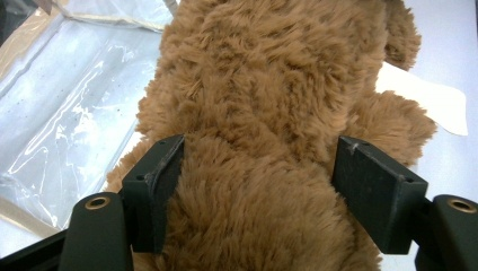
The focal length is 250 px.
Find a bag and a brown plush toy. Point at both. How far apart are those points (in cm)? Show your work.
Bag: pixel (69, 102), depth ≈ 27.1 cm
Brown plush toy: pixel (265, 113), depth ≈ 10.3 cm
Offset in the image plane ≈ 20.2 cm
Depth offset = 27.1 - 10.3 = 16.8 cm
Total distance = √(offset in the image plane² + depth offset²) = √(20.2² + 16.8²) = 26.3 cm
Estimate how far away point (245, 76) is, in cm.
10.9
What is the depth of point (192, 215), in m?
0.086
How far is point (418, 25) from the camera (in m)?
0.242
